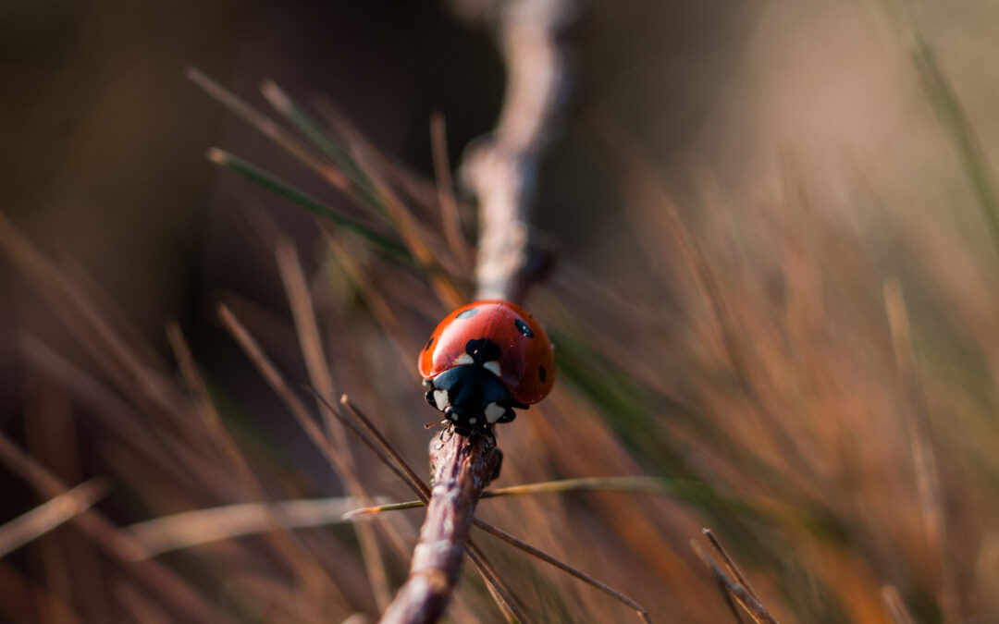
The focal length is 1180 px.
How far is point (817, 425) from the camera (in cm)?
6.1
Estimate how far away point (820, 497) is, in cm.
5.9
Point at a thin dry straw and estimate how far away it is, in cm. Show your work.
Position in the image: (326, 385)
Opposite edges: (282, 238), (387, 606)
Apparent size = √((387 − 282)² + (606 − 238)²) = 383 px
Physical size ≈ 1.9 cm
Depth = focal length × physical size / apparent size = 1180 × 1.9 / 383 = 5.9 cm
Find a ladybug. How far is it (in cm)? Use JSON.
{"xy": [486, 364], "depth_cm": 4.9}
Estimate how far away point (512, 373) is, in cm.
4.8
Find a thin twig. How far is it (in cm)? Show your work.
Position in the image: (424, 498)
Opposite edges: (312, 388), (527, 620)
Apparent size = √((527 − 312)² + (620 − 388)²) = 316 px
Physical size ≈ 1.1 cm
Depth = focal length × physical size / apparent size = 1180 × 1.1 / 316 = 4.1 cm
